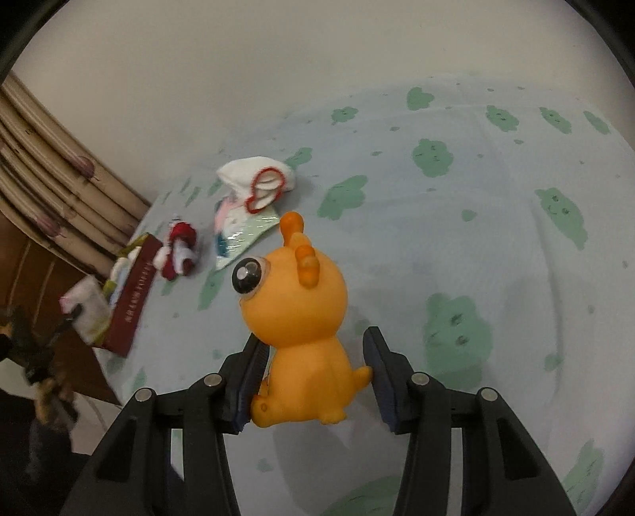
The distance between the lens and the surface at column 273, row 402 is 76 millimetres.
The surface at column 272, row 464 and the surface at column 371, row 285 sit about 151 millimetres from each other.
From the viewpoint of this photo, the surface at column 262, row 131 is 462 millimetres away.
